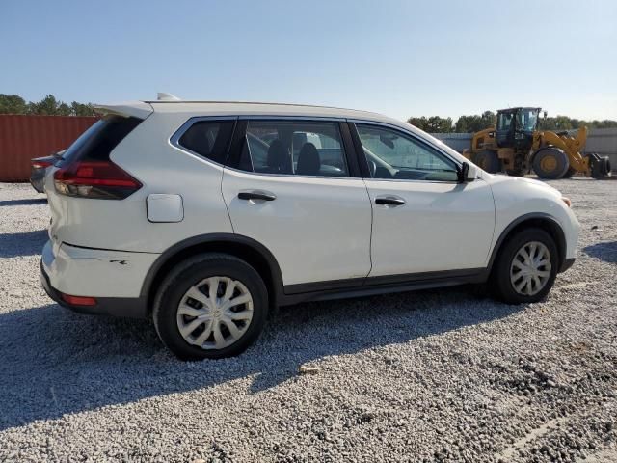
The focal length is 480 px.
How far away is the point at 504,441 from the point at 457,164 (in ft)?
7.77

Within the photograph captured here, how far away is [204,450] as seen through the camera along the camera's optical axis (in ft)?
7.98

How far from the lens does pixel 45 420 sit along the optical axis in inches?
105

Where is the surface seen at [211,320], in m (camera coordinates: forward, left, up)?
(3.34, 0.67, -0.62)

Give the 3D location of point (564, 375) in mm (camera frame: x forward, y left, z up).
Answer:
(3182, -1689, -951)

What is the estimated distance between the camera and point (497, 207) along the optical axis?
167 inches

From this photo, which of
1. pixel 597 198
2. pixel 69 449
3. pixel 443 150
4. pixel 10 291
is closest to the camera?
pixel 69 449

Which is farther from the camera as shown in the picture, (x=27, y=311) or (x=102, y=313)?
(x=27, y=311)

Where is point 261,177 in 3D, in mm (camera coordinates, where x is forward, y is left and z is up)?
(3447, 334, 382)

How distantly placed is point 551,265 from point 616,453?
2398 mm

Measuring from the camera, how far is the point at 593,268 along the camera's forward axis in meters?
5.87

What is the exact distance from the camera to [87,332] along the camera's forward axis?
12.8 feet

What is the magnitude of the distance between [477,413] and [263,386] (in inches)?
50.9

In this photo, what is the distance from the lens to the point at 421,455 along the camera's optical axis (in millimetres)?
2395

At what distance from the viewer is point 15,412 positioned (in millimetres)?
2736

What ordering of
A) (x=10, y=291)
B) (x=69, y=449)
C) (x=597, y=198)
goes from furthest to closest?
(x=597, y=198) → (x=10, y=291) → (x=69, y=449)

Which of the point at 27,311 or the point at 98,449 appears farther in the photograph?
the point at 27,311

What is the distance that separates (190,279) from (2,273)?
3.67 meters

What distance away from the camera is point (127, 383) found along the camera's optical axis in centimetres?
308

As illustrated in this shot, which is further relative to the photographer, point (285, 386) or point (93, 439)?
point (285, 386)

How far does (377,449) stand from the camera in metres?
2.44

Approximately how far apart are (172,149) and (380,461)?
7.46ft

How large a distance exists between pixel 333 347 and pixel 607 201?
12754mm
